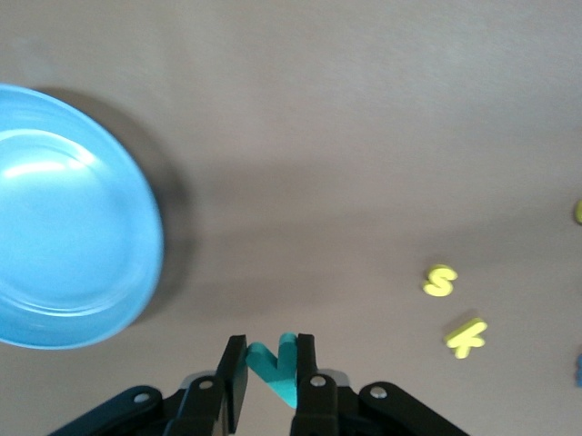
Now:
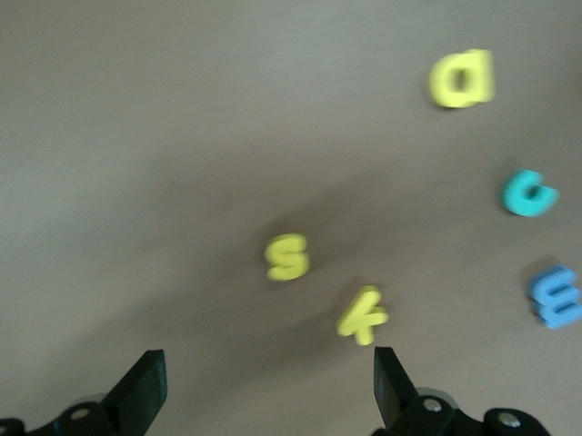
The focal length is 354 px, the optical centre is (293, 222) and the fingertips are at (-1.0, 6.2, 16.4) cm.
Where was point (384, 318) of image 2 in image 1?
[483, 343]
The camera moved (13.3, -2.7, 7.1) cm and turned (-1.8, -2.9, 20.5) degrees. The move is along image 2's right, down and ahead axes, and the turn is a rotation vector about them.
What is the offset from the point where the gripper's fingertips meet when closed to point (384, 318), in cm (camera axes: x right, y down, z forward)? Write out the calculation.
Match in image 1: (483, 343)
Lens distortion: small
Without the rotation = (483, 343) rotated by (1.8, 2.9, -20.5) degrees = (534, 256)
Shift in x = 534 − 384 = 150 px
Pixels from centre = 534 − 293 = 241 px
Depth = (focal length × move right − pixels from centre × move ahead) / shift = (354 × 13.3 − 241 × 7.1) / 150 = (4708.2 − 1711.1) / 150 = 2997.1 / 150 = 20.0 cm
Right of the camera = (x − centre x) × depth / focal length = (384 − 293) × 20.0 / 354 = 5.1 cm
Down from the camera = (y − centre y) × depth / focal length = (318 − 222) × 20.0 / 354 = 5.4 cm
From the fingertips = (right, down, depth) − fingertips = (5.1, 5.4, 20.0) − (-1.0, 6.2, 16.4) = (6.1, -0.8, 3.6) cm
Would the fingertips close on that exact spot? no
